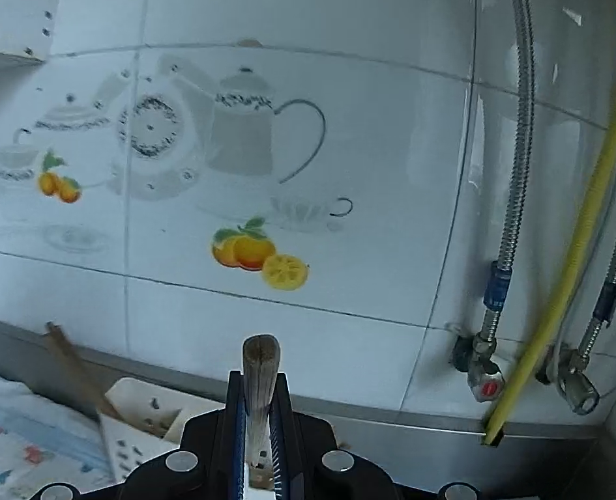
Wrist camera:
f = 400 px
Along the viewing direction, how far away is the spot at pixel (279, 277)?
approximately 40.0 centimeters
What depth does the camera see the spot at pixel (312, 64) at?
approximately 34.7 centimeters
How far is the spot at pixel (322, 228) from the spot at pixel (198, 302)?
approximately 15.4 centimeters
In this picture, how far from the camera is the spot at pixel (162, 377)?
approximately 42.3 centimeters
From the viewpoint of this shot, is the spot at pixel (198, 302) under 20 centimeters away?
nope
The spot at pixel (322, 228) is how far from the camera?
approximately 38.5 centimeters
